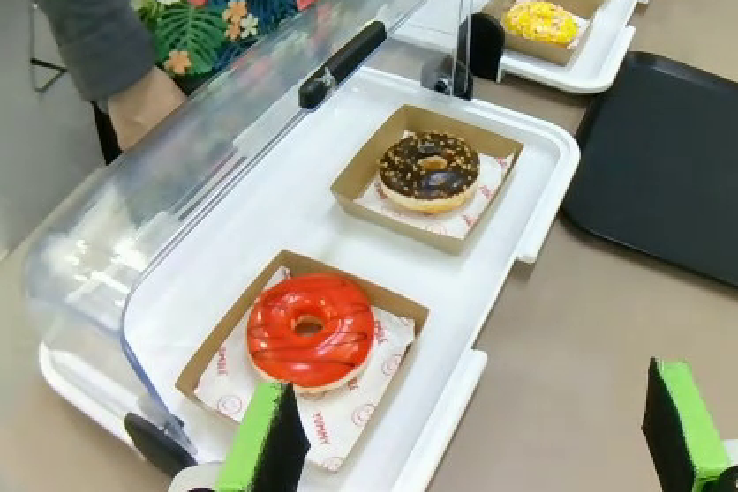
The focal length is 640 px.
<question>For a two-finger grasp, how wide is the red-glazed donut at pixel 309,334?</question>
<answer>9.1 cm</answer>
<question>Of the red-glazed donut at pixel 309,334 and the black tray at pixel 694,171, which one is farther from the camera?</question>
<answer>the black tray</answer>
<question>Estimate the camera's range to the yellow donut at pixel 537,18.</question>
<answer>77.9 cm</answer>
<question>How far apart, point to point, are the red-glazed donut at pixel 309,334 and the yellow donut at pixel 537,18?</question>
<answer>50.9 cm</answer>
